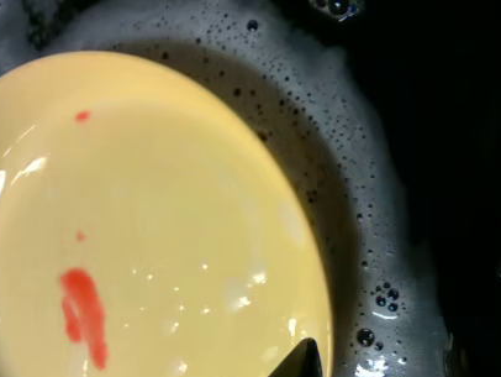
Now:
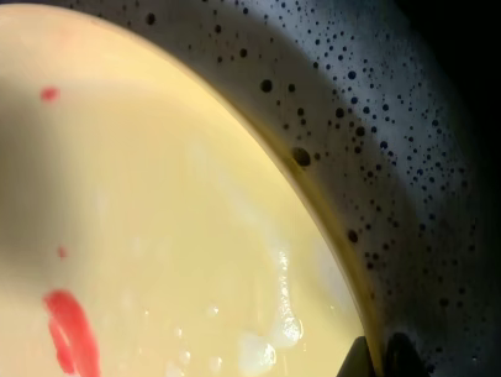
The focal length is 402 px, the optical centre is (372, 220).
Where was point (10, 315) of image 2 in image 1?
[33, 263]
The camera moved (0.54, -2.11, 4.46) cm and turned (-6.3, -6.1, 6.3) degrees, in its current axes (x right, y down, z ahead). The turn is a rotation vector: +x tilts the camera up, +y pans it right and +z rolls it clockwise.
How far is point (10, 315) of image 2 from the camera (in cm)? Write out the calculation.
Same point in image 1: (33, 263)
Lens distortion: too large to triangulate
Depth: about 14.6 cm
